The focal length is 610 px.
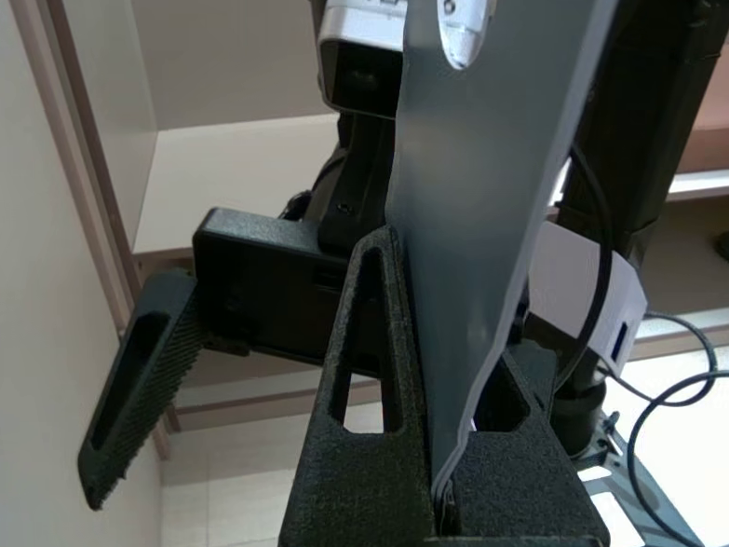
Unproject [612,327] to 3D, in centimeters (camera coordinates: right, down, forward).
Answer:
(18.9, 4.2, 47.3)

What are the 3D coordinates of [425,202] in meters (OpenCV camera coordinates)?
(0.011, -0.013, 0.109)

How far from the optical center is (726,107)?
1109mm

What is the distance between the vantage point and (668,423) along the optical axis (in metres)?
1.145

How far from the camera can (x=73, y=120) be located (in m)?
0.787

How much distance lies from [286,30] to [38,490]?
3.244ft

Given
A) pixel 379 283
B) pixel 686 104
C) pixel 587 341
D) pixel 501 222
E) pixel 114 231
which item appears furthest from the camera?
pixel 114 231

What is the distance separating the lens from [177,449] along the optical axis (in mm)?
1133

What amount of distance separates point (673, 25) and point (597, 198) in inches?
4.80

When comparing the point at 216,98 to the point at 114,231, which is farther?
the point at 216,98

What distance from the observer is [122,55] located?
109.2 cm

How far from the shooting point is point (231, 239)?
205 mm

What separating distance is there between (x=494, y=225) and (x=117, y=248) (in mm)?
929

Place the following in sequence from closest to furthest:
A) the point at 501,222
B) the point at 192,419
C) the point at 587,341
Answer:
the point at 501,222 → the point at 587,341 → the point at 192,419

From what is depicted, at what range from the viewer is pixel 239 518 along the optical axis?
3.337 feet

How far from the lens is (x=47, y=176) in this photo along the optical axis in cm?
69.8

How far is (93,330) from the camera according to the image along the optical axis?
2.595 ft

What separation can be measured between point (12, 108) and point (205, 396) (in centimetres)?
68.3

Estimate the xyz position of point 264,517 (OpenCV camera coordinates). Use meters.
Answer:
(-0.170, 0.410, 1.015)

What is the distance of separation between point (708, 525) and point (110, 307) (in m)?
0.992

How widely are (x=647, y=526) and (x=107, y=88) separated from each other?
2.999 ft

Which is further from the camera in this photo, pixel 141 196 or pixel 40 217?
pixel 141 196

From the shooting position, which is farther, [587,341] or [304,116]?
[304,116]
